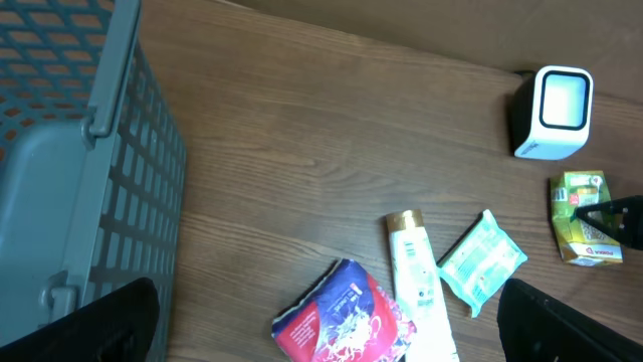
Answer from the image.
Q1. The grey basket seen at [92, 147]: how far in front of the fingers, along the direction the hand points, in metres? Just the number.
A1. 0.118

Q2. what sideways move puts the gripper in line with the grey basket, in metres?
A2. left by 0.142

Q3. wrist cam: the grey basket above or below the jaws' center line, how far
Give it in metres.
A3. up by 0.003

